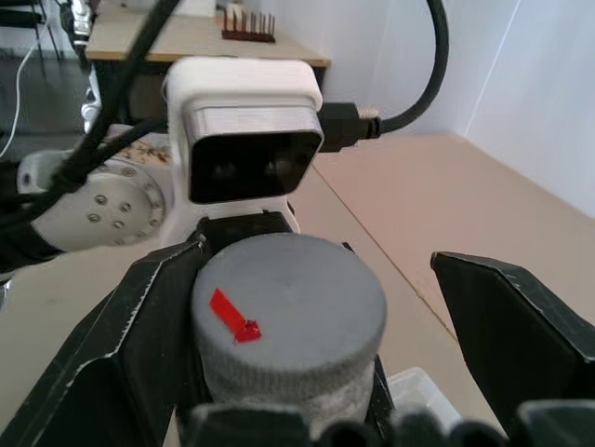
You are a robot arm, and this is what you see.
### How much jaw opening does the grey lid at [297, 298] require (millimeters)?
44 mm

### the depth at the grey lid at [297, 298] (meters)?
0.09 m

